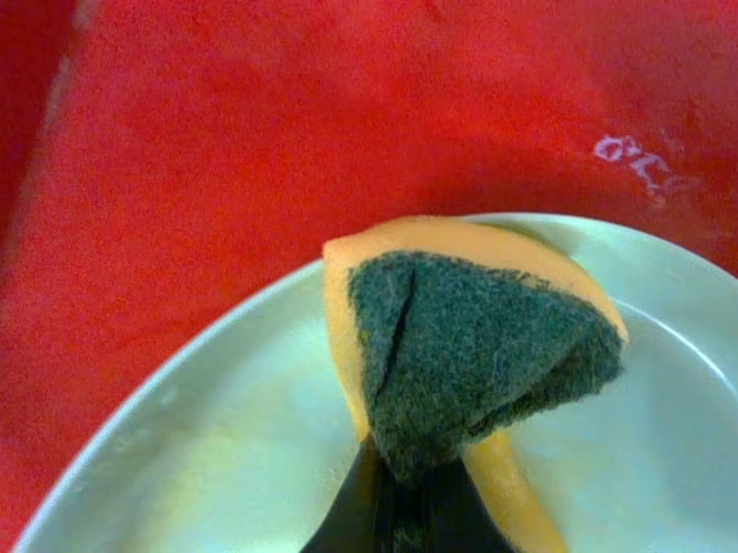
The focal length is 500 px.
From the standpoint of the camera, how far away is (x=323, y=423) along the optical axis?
4.04 inches

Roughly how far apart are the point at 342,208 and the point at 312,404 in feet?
0.137

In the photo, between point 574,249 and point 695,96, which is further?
point 695,96

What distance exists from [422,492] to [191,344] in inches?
2.14

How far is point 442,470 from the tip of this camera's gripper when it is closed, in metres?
0.023

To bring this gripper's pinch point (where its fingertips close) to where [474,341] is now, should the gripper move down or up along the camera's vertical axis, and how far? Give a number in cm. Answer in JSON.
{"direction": "up", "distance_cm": 2.4}

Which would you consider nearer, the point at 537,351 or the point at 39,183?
the point at 537,351

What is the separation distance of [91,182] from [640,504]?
5.39 inches

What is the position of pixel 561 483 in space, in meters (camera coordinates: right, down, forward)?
(0.043, 0.046, 0.108)

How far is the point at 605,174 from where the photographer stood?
12.2cm

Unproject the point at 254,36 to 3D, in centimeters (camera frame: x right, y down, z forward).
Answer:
(-2.4, -5.2, 11.0)

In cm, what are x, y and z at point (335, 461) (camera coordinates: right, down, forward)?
(-0.7, 3.8, 10.3)

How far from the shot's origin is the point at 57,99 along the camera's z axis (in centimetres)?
10.2

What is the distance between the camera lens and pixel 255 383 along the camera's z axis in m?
0.101

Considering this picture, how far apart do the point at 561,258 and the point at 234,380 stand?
0.225 ft

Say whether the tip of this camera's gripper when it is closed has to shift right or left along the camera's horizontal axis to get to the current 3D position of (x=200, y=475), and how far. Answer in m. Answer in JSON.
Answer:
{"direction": "left", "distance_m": 0.040}

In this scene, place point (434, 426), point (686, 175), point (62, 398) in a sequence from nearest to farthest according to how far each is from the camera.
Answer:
point (434, 426), point (62, 398), point (686, 175)

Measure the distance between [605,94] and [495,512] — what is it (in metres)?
0.105

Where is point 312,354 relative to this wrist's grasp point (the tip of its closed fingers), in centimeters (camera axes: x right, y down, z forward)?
(-1.9, -1.8, 0.7)

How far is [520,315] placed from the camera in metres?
0.079

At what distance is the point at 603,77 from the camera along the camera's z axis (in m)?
0.125

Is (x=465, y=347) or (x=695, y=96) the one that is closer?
(x=465, y=347)

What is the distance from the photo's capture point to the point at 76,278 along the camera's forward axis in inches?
3.93

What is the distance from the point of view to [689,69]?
13.0cm

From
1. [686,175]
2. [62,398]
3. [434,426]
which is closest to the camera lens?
[434,426]

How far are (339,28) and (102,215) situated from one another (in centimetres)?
6.4

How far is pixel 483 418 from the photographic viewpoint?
0.273ft
